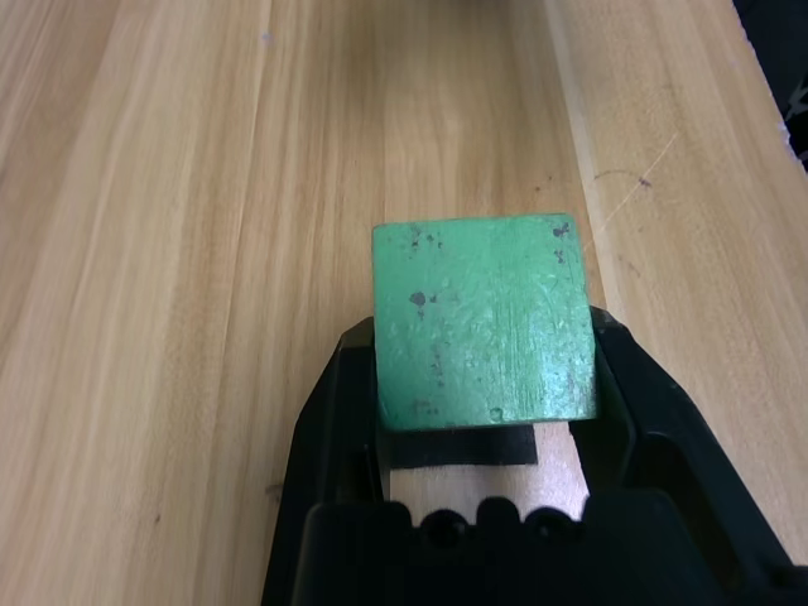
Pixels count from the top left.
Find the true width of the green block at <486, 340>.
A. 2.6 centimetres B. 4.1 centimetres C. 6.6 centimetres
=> B.
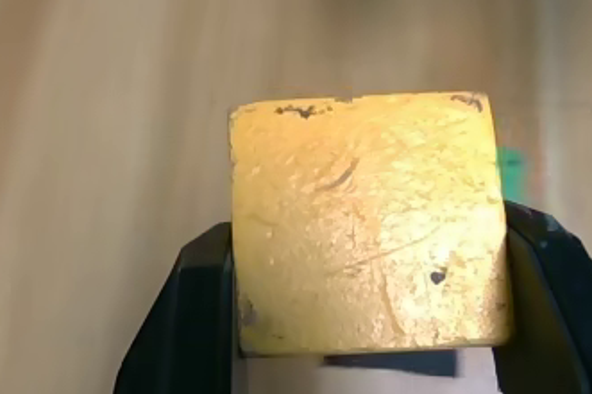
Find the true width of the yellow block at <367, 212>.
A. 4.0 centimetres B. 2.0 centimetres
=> A.
